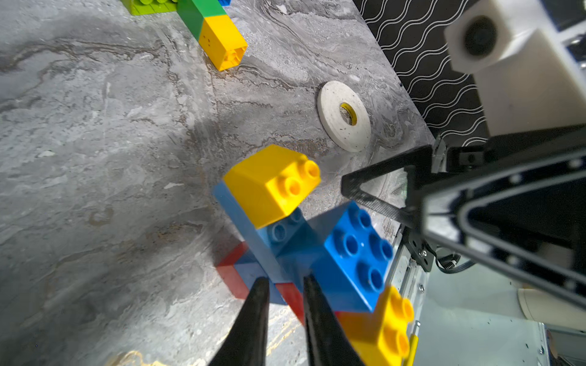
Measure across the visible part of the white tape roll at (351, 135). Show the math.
Actual size ≈ 11.7 cm
Edges: (325, 84), (363, 148)
Apparent size = √((363 - 325)² + (148 - 84)²) = 74 px
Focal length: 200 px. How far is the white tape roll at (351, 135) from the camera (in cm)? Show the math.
Depth = focal length · actual size / apparent size = 200 · 11.7 / 74 = 31.6 cm
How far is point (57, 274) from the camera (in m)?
0.13
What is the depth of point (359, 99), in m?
0.38
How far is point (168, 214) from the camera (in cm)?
17.2
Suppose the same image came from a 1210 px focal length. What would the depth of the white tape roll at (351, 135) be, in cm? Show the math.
Depth = focal length · actual size / apparent size = 1210 · 11.7 / 74 = 191.3 cm
